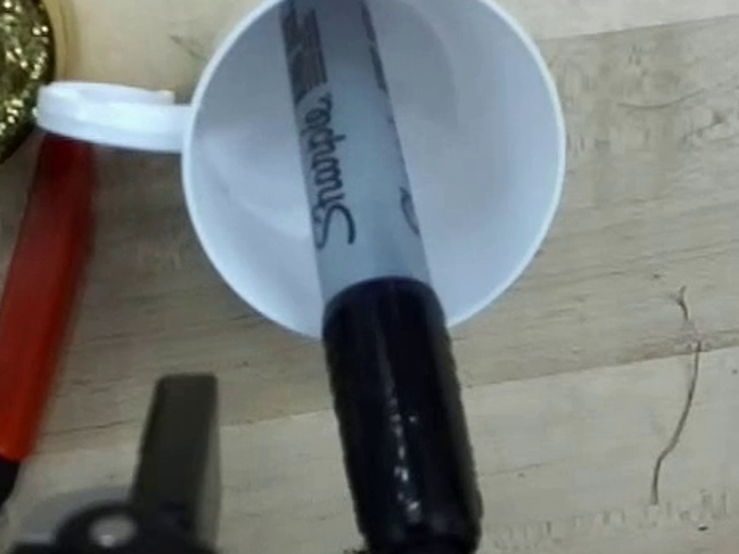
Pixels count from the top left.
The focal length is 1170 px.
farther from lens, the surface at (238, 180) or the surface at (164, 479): The surface at (238, 180).
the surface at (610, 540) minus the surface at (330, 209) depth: 12.3cm.
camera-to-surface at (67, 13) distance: 27.8cm.
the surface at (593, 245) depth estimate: 32.1cm.
